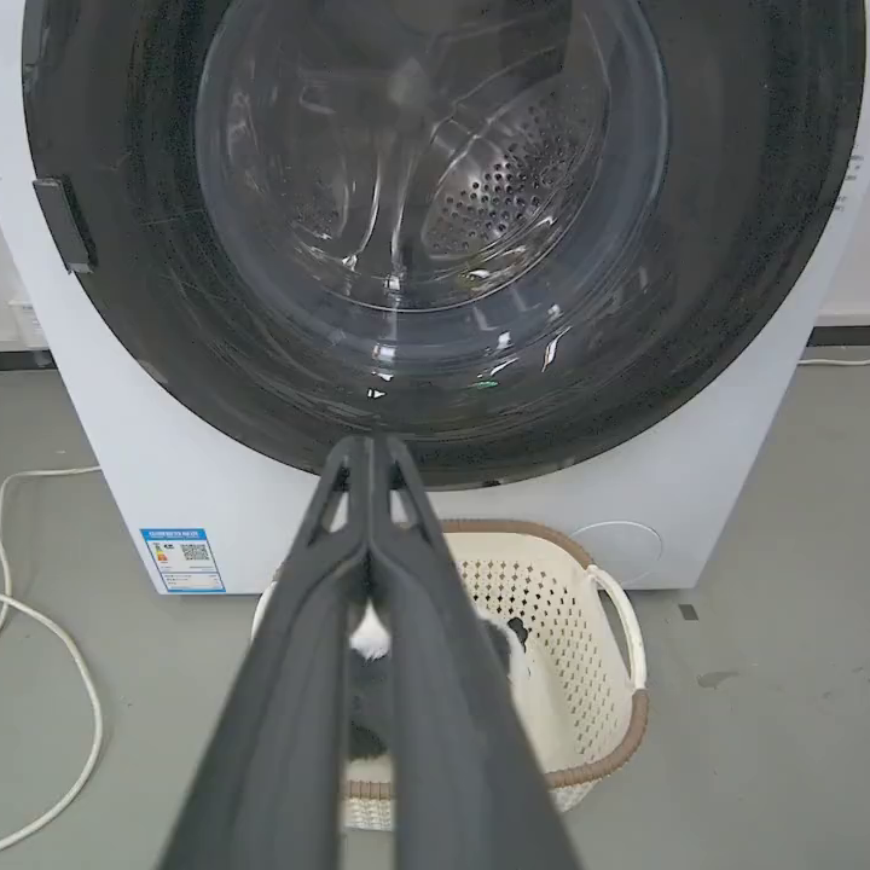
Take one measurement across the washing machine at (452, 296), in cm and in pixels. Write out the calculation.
Actual size ≈ 59.3 cm
Edge pixels: (32, 296), (823, 296)
Apparent size = 823 − 32 = 791 px
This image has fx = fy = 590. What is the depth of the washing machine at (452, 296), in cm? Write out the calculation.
Distance = focal length × actual size / apparent size = 590 × 59.3 / 791 = 44.2 cm
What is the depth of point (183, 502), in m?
0.580
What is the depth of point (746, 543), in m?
0.732
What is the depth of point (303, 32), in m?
0.360
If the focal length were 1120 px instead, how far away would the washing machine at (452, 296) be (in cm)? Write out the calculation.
Distance = focal length × actual size / apparent size = 1120 × 59.3 / 791 = 84.0 cm
